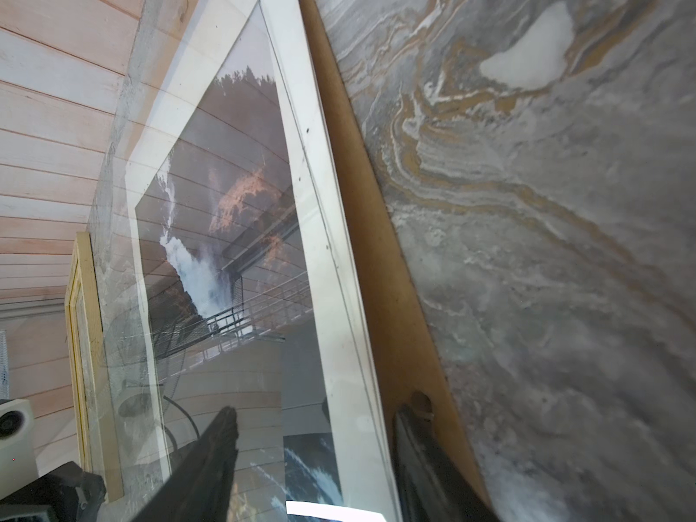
Report the depth value at the point at x=215, y=427.
Answer: 7.8 centimetres
Camera distance of the point at x=336, y=364?
Answer: 12.5 centimetres
How far into the scene is the point at x=563, y=146, counting from the camera?
Answer: 8.4 centimetres
I want to know how far the point at x=563, y=146 is from the point at x=365, y=114.
Answer: 6.7 centimetres
Is the separation between the point at x=207, y=479 and the camera under 5.2 centimetres?
Answer: no
Which is the far one, the point at x=503, y=168 or the point at x=321, y=349?
Answer: the point at x=321, y=349
Need depth of the point at x=365, y=114 from the camera.
Answer: 12.0 centimetres
So how far is the point at x=321, y=349 from the point at x=215, y=427?
Answer: 5.9 centimetres
